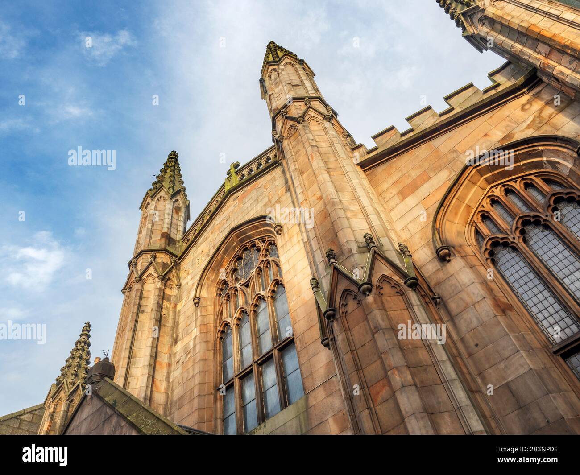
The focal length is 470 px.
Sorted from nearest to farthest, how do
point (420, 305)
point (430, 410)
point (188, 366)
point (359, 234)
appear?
point (430, 410), point (420, 305), point (359, 234), point (188, 366)

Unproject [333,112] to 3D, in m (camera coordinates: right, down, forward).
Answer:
(1.18, -3.41, 12.68)

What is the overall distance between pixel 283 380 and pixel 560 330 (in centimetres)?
502

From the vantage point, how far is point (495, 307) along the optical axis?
6.95 meters

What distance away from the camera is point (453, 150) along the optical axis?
386 inches

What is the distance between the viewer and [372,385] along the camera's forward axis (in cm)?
579

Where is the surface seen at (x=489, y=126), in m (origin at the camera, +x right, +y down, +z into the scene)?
(4.13, -2.29, 9.66)

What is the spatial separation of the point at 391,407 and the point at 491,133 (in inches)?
256

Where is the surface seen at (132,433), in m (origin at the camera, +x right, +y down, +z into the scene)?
(-1.91, 2.37, 5.64)

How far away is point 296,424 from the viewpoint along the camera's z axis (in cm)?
793

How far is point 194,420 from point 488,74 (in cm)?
1037

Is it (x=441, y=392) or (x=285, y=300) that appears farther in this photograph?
(x=285, y=300)

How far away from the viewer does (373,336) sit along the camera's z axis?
240 inches

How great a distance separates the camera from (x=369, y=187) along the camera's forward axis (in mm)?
10141

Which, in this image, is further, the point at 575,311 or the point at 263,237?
the point at 263,237

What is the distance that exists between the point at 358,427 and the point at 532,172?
586cm

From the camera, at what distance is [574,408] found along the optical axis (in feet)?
18.6

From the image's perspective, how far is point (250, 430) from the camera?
911cm

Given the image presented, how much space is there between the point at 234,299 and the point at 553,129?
834 cm

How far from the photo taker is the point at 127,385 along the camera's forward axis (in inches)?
445

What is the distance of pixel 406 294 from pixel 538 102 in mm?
5538

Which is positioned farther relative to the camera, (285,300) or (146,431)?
(285,300)

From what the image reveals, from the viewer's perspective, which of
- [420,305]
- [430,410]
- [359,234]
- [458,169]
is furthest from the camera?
[458,169]
